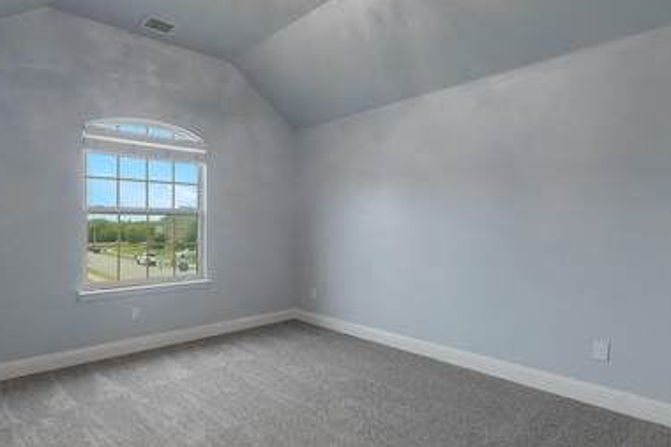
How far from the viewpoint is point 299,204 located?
17.2 ft

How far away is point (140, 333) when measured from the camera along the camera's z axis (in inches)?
158

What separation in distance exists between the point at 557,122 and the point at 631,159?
20.8 inches

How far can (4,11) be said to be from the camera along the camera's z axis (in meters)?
3.17

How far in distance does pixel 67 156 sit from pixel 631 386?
14.4 ft

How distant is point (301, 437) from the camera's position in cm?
252

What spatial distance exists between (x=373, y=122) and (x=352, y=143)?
0.32 meters

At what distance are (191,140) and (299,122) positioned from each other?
1.25 m

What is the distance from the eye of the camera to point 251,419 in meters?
2.73

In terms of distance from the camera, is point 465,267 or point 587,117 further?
point 465,267

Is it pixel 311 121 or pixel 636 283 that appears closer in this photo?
pixel 636 283

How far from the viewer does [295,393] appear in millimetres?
3136

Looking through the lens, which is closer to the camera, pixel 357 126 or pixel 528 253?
pixel 528 253

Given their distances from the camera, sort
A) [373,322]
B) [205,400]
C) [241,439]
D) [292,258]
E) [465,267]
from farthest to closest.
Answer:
[292,258] > [373,322] > [465,267] > [205,400] > [241,439]

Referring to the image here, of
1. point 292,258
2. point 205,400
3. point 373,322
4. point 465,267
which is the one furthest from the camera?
point 292,258

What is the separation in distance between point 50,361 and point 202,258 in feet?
5.10

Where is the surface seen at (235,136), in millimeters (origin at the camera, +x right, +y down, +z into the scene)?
(-1065, -909, 4687)

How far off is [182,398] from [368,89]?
2.98 meters

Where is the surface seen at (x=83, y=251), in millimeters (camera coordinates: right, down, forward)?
(-2129, 238, 3701)

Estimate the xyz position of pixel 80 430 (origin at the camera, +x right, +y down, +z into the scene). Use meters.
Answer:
(-1.48, 1.19, 2.55)

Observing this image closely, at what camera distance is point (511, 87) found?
3.41m

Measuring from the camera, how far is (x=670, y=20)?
2.68m

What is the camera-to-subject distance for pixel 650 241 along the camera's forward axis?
282 centimetres
